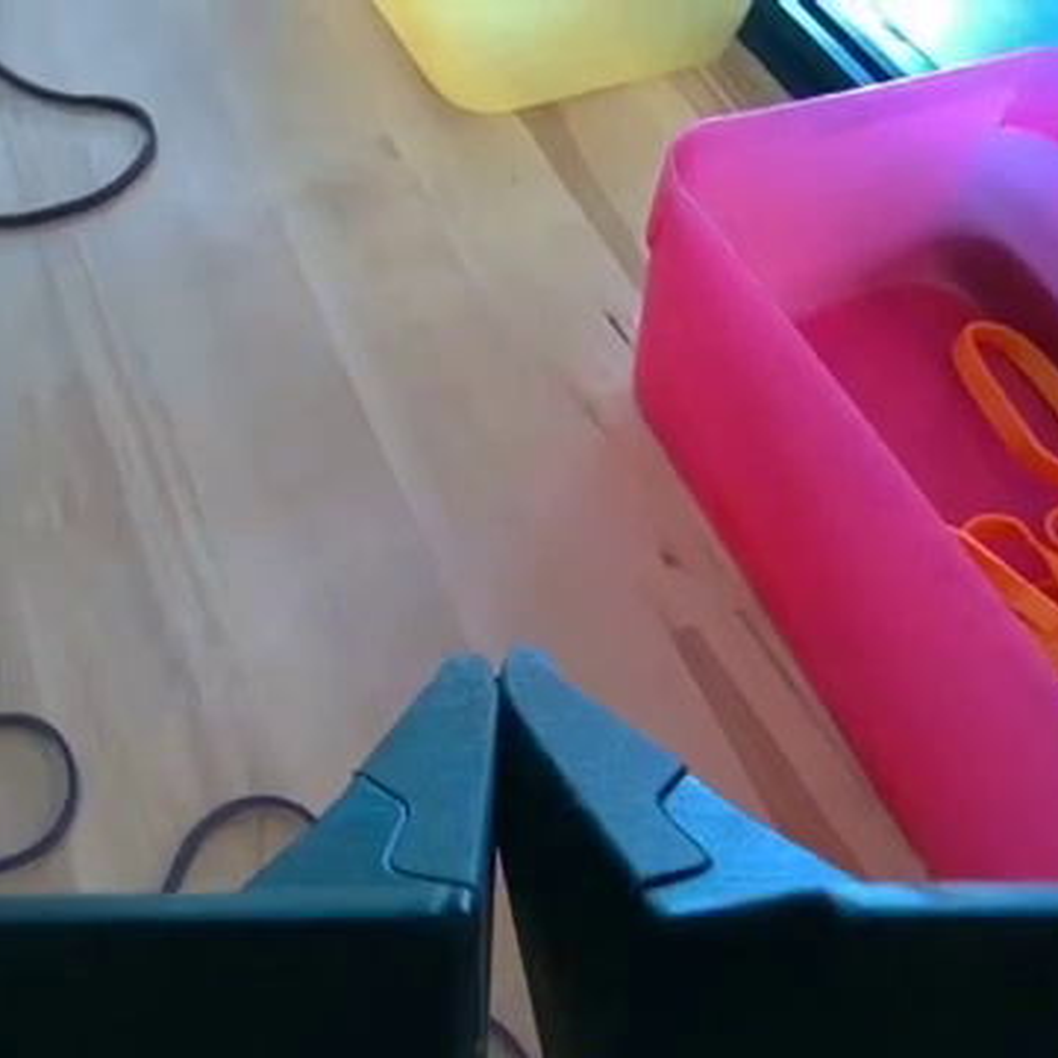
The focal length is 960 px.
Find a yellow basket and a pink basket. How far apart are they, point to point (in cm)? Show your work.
Yellow basket: pixel (506, 54), depth ≈ 28.8 cm
Pink basket: pixel (1003, 192), depth ≈ 25.1 cm
Gap in the image plane ≈ 13.9 cm
Depth gap = 28.8 - 25.1 = 3.7 cm
Distance = sqrt(gap in the image plane^2 + depth gap^2) = sqrt(13.9^2 + 3.7^2) = 14.4 cm
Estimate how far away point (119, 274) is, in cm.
26.3
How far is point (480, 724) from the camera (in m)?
0.084
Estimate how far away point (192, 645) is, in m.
0.208
